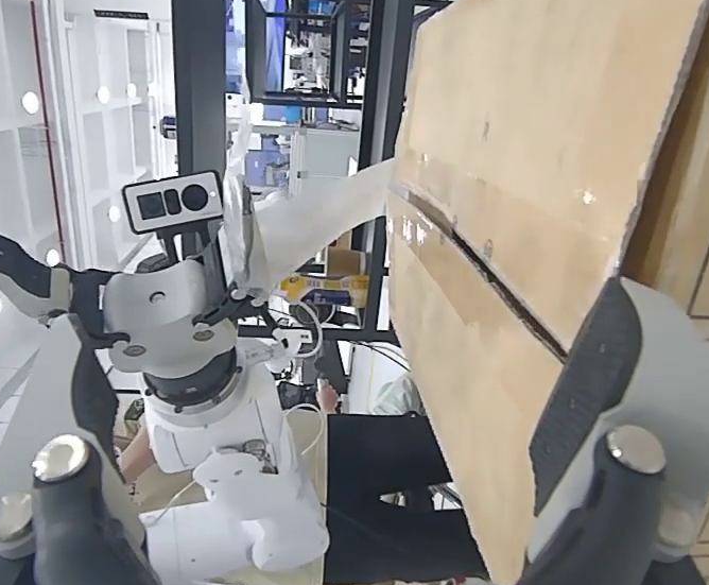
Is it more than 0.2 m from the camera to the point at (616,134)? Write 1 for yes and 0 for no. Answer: 0
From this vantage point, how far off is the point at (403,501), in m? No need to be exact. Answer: The camera sees the point at (403,501) at a depth of 0.92 m.
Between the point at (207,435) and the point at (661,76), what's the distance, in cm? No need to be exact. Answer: Taking depth into account, the point at (207,435) and the point at (661,76) are 36 cm apart.
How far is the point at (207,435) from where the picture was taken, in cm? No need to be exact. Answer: The distance between the lens and the point at (207,435) is 39 cm.
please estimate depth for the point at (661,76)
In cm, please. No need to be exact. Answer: The camera is separated from the point at (661,76) by 11 cm.
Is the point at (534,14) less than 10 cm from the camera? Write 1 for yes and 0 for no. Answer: 0
